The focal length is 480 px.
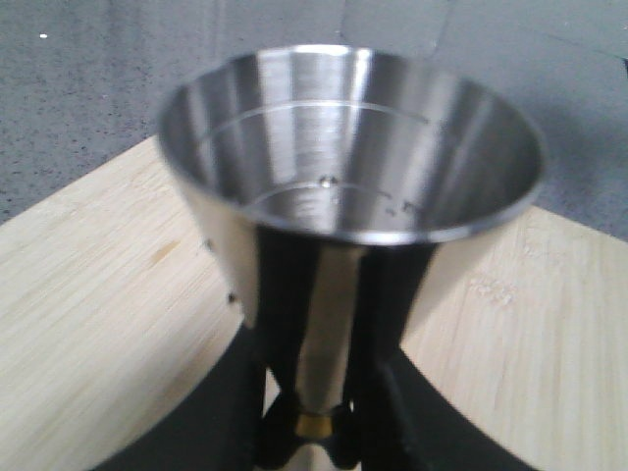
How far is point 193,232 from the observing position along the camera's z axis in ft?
0.690

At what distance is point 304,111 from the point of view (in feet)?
0.337

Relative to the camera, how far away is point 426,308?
72 mm

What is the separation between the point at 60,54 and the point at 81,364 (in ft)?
0.891

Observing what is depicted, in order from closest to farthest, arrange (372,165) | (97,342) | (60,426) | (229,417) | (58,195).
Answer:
(229,417), (372,165), (60,426), (97,342), (58,195)

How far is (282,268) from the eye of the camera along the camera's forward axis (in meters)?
0.058

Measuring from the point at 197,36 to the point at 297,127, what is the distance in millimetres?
357

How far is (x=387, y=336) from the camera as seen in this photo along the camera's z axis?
0.073 m

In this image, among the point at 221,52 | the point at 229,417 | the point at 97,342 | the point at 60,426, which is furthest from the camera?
the point at 221,52

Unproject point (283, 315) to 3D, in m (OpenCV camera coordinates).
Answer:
(-0.004, 0.014, 0.067)

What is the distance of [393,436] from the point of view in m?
0.071

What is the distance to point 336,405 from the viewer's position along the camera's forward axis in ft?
0.289

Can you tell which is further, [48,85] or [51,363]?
[48,85]

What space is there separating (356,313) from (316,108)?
0.053 m

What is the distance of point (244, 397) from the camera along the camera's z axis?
0.247ft

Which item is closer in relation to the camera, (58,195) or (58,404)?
(58,404)

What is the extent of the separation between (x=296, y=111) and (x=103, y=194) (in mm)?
146

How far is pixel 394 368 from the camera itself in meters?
0.084

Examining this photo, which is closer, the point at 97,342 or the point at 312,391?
the point at 312,391

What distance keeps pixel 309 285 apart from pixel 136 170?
0.197 meters

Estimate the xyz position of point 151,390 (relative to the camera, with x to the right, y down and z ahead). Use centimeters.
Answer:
(-5.1, 5.5, 15.3)

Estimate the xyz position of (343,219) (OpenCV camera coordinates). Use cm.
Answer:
(0.7, 0.1, 11.3)
